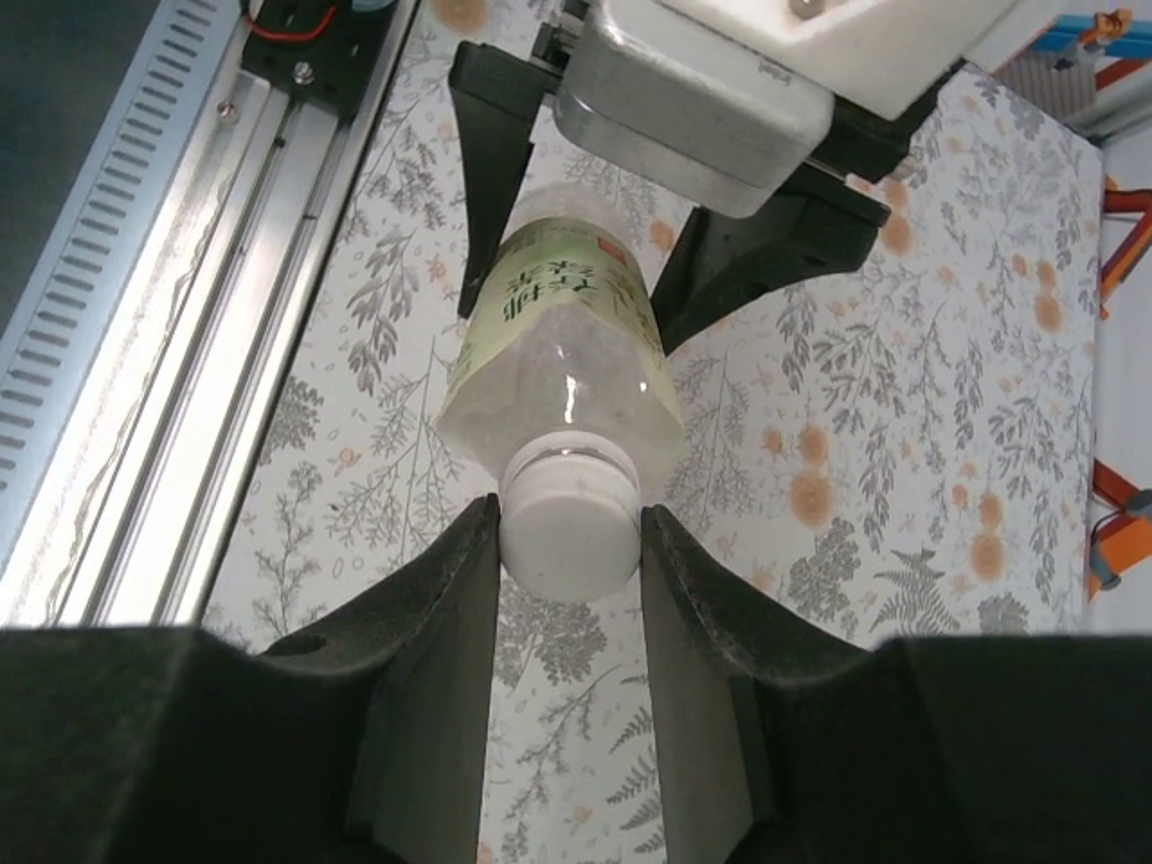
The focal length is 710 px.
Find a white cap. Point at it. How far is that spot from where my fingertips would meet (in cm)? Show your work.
Where the fingertips would meet: pixel (571, 520), depth ≈ 14.9 cm
White cap: pixel (569, 486), depth ≈ 14.8 cm
Forward = object depth - fingertip depth = 14.8 - 14.9 = -0.1 cm
Right of the fingertips ≈ 0.0 cm
Down from the fingertips ≈ -0.7 cm
Total distance = √(forward² + right² + down²) = √((-0.1)² + 0.0² + (-0.7)²) = 0.7 cm
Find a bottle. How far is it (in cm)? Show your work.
Location: (562, 404)
Edge pixels: (459, 355), (683, 434)
Size in pixels = √((683 - 459)² + (434 - 355)²) = 238 px
True size ≈ 6.3 cm
Distance = focal length · true size / size in pixels = 710 · 6.3 / 238 = 18.8 cm
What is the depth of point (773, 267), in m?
0.199
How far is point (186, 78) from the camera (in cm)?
41.1
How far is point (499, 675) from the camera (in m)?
0.429
